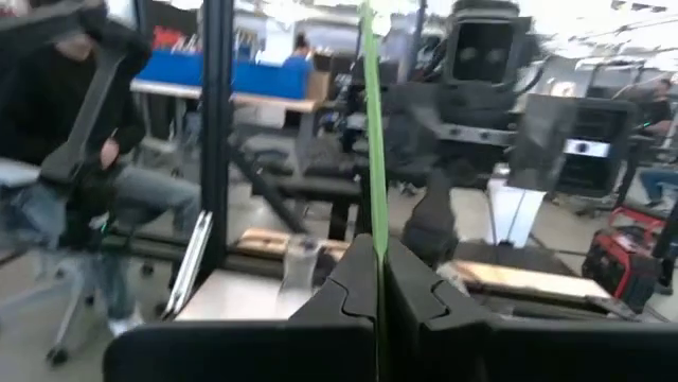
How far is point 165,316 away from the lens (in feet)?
1.55

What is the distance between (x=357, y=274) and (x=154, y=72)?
234.8 cm

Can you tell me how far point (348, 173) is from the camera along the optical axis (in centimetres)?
99.3

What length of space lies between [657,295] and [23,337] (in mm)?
3666

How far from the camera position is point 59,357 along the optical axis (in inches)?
51.71

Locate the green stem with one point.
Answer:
(378,202)

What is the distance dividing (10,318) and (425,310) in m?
2.08

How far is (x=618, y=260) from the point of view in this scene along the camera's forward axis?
2188 millimetres

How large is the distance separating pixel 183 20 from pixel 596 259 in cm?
331.4

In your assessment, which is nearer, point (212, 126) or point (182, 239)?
point (212, 126)

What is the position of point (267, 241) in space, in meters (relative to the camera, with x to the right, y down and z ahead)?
(-0.153, 0.097, 0.686)

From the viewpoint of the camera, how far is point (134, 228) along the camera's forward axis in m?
0.65

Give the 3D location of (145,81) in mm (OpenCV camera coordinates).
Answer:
(-1183, -665, 2023)

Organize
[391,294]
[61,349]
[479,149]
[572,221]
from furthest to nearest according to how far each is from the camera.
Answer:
[572,221] → [61,349] → [479,149] → [391,294]

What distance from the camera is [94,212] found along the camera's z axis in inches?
23.26

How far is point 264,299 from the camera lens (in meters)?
0.54

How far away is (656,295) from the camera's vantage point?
2396mm

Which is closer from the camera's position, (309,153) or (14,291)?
(309,153)
